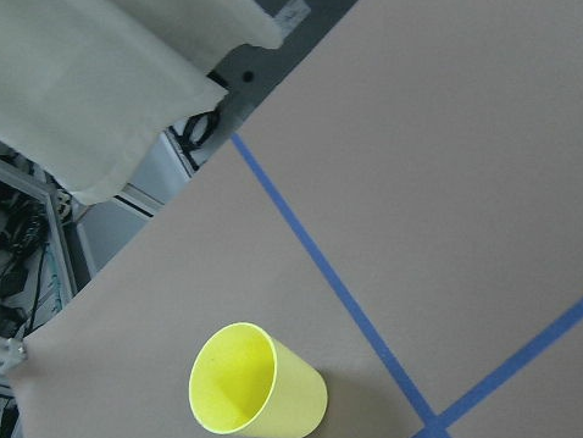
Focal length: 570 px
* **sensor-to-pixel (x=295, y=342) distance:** 483 millimetres.
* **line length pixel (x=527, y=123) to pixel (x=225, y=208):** 339 millimetres.
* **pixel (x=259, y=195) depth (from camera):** 630 millimetres.
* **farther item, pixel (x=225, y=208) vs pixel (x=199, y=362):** Pixel (x=225, y=208).
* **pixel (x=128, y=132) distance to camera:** 812 millimetres.
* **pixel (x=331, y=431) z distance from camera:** 415 millimetres.
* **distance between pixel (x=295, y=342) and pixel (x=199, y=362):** 105 millimetres.
